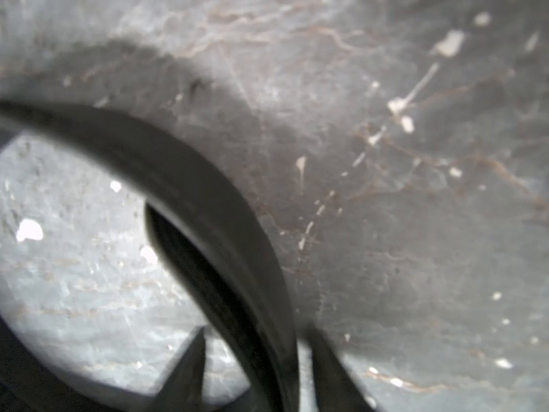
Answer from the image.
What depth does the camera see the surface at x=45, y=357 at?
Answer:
about 112 mm
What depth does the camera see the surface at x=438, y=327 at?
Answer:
about 91 mm
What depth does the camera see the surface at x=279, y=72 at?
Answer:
about 67 mm
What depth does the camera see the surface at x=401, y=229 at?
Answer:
about 80 mm
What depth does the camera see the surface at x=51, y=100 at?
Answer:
about 72 mm
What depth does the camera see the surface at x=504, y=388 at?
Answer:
about 99 mm
